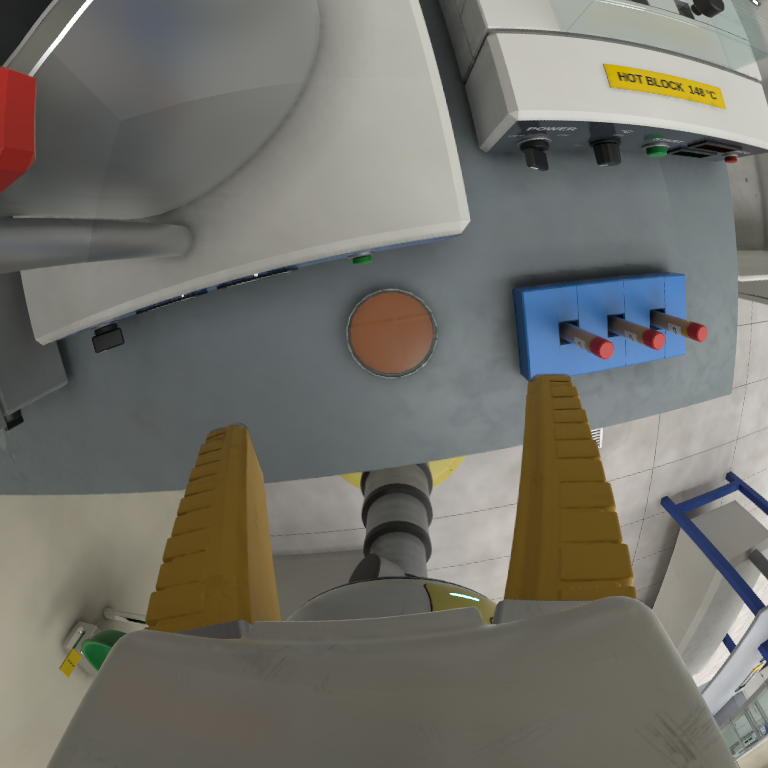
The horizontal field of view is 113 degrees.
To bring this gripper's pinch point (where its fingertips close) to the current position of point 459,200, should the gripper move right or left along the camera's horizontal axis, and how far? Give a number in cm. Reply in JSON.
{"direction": "right", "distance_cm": 4.7}

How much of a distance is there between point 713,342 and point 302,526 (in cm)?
155.0

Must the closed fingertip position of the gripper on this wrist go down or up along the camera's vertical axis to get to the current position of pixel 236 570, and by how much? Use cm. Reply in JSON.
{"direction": "down", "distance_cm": 2.2}

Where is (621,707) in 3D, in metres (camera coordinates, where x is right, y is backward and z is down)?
(0.025, -0.025, 0.034)

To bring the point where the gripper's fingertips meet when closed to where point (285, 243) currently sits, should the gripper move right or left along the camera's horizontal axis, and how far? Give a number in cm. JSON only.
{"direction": "left", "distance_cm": 6.7}

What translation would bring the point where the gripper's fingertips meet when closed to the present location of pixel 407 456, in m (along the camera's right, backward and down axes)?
(0.024, -0.253, 0.060)

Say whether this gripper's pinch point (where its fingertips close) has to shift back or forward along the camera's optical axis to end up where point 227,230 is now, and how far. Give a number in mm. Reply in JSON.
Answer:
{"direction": "forward", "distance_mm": 68}

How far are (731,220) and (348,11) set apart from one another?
48.2cm

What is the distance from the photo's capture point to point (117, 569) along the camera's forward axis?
91.2 centimetres

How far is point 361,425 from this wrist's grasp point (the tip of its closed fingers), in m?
0.244

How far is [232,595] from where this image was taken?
6.8 cm

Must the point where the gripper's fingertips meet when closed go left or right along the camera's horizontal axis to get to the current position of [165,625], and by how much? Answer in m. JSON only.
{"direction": "left", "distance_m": 0.045}

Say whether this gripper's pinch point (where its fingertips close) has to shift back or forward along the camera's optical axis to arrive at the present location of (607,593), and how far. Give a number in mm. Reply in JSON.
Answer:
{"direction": "back", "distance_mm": 117}

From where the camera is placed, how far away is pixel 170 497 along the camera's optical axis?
1.296 metres

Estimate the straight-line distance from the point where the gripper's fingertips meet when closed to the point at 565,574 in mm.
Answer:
115

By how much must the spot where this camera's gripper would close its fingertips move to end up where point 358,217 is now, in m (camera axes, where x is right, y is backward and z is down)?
(-0.018, -0.066, -0.126)

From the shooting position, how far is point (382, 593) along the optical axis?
1.189ft

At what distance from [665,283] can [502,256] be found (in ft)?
0.591

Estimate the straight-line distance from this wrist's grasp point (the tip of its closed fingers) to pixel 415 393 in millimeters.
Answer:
232

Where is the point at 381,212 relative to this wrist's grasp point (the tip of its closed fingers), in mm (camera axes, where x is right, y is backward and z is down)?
(-4, -65, -129)
